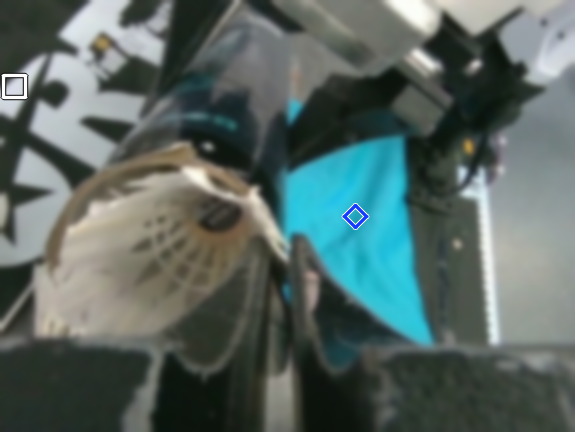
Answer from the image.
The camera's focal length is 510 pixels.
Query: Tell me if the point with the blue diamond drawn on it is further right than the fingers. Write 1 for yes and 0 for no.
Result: 1
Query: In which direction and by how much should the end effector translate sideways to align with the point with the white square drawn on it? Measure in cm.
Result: Relative to the jaws, the side-to-side position of the point with the white square drawn on it is 20.9cm left.
